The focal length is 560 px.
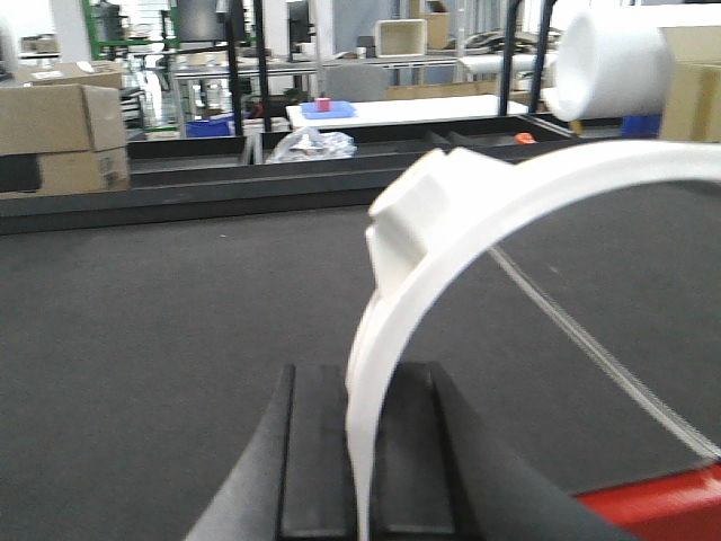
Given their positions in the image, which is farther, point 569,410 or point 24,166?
point 24,166

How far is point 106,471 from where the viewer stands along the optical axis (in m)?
0.564

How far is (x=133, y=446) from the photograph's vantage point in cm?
59.6

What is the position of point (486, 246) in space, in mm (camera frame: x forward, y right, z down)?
(93, 21, -1)

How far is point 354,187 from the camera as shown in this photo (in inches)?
51.06

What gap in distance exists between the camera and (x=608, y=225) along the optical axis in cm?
112.4

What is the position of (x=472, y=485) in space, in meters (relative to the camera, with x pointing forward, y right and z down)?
(0.077, 0.015, 0.032)

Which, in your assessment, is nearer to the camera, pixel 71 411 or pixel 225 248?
pixel 71 411

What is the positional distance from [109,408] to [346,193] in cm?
76.4

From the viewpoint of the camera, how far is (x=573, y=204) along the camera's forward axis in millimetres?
1235

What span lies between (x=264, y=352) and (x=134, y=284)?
32.3cm

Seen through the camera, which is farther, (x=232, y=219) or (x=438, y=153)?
(x=232, y=219)

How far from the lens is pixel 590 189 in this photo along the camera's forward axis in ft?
0.305

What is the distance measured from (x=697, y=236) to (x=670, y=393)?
0.528 meters

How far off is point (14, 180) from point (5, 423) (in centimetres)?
79.1

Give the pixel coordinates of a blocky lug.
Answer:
(411, 225)

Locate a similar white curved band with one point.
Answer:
(496, 202)

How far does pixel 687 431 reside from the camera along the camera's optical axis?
60.1 centimetres

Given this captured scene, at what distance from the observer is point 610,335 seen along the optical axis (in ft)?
2.572
